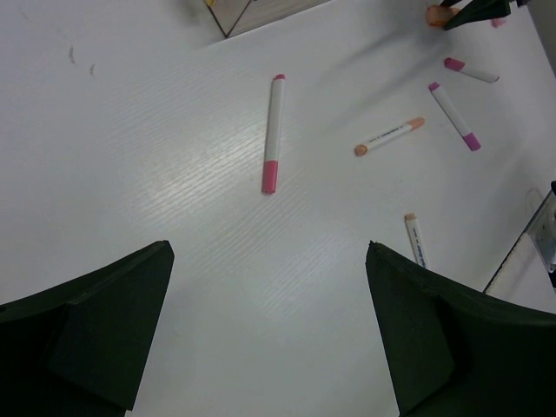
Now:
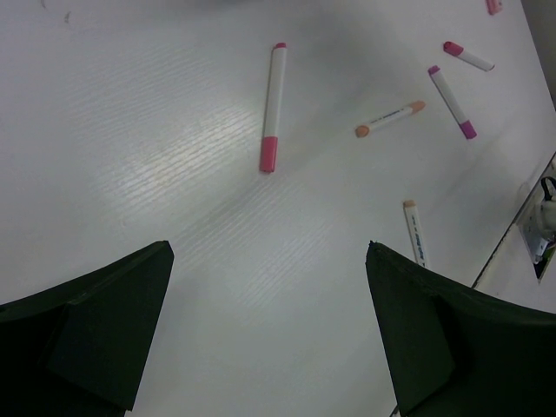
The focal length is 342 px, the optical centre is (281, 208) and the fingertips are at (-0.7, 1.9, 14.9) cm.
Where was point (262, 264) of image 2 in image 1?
[266, 277]
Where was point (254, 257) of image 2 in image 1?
[258, 270]
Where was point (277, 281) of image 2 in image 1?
[280, 292]
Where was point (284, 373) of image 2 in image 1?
[289, 378]
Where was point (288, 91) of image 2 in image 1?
[288, 117]
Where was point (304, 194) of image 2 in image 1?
[305, 211]
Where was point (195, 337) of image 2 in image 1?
[204, 342]
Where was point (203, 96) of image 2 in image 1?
[209, 128]
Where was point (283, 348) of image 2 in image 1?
[288, 354]
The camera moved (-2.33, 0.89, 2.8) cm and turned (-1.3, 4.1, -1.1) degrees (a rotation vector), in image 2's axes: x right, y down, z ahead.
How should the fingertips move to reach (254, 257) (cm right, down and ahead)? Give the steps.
Match in image 1: (258, 270)
Lens distortion: small
With the camera's turn undone = (258, 270) rotated by (1.3, -4.1, 1.1) degrees = (232, 262)
Parallax in x = 232 - 254 = -22 px
Pixels from centre = 232 - 281 = -49 px
Depth = (focal length * move right - pixels from centre * move ahead) / parallax = (342 * (-2.33) - (-49) * 2.8) / (-22) = (-796.86 - (-137.2)) / (-22) = -659.66 / (-22) = 30.0 cm
Right of the camera = (x - centre x) * depth / focal length = (254 - 281) * 30.0 / 342 = -2.4 cm
Down from the camera = (y - centre y) * depth / focal length = (257 - 208) * 30.0 / 342 = 4.3 cm
From the fingertips = (right, down, depth) - fingertips = (-2.4, 4.3, 30.0) - (-0.7, 1.9, 14.9) = (-1.7, 2.4, 15.1) cm
Between the fingers? no
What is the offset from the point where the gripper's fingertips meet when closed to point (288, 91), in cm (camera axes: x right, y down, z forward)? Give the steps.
Match in image 1: (288, 117)
Lens distortion: small
With the camera's turn undone = (288, 117) rotated by (1.3, -4.1, 1.1) degrees = (265, 108)
Parallax in x = 265 - 288 = -23 px
Pixels from centre = 265 - 281 = -16 px
Depth = (focal length * move right - pixels from centre * move ahead) / parallax = (342 * (-2.33) - (-16) * 2.8) / (-23) = (-796.86 - (-44.8)) / (-23) = -752.06 / (-23) = 32.7 cm
Right of the camera = (x - centre x) * depth / focal length = (288 - 281) * 32.7 / 342 = 0.7 cm
Down from the camera = (y - centre y) * depth / focal length = (91 - 208) * 32.7 / 342 = -11.2 cm
From the fingertips = (right, down, depth) - fingertips = (0.7, -11.2, 32.7) - (-0.7, 1.9, 14.9) = (1.4, -13.1, 17.8) cm
Between the fingers? no
